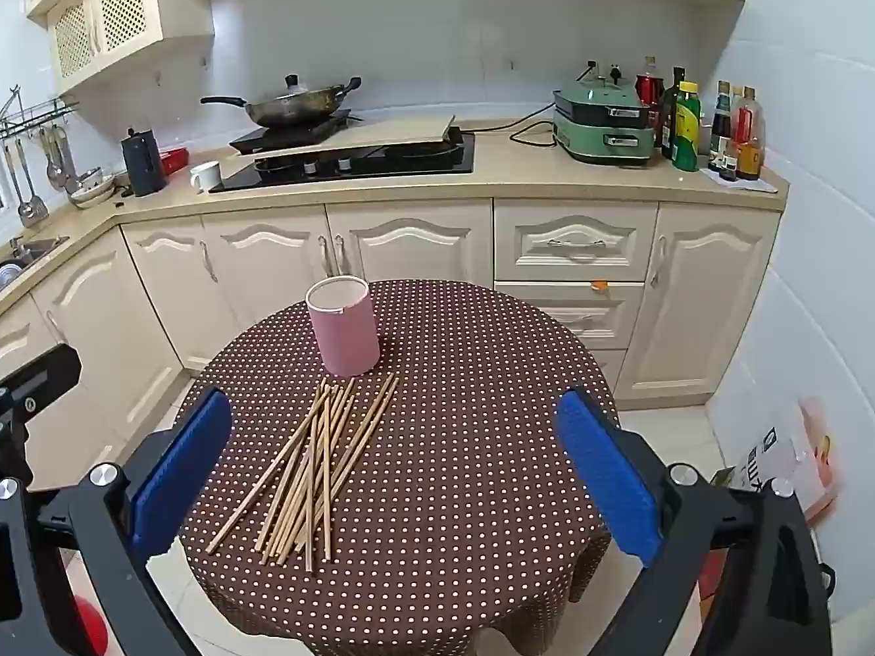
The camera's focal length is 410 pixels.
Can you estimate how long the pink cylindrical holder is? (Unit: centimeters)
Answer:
At full length, the pink cylindrical holder measures close to 13.2 cm.
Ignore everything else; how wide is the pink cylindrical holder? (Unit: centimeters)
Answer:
For the pink cylindrical holder, the width is 7.5 cm.
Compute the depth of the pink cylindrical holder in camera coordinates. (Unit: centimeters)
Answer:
The depth of the pink cylindrical holder is 47.2 cm.
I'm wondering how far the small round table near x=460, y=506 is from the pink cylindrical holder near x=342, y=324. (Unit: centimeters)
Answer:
The distance separating the pink cylindrical holder and the small round table is roughly 24.4 cm.
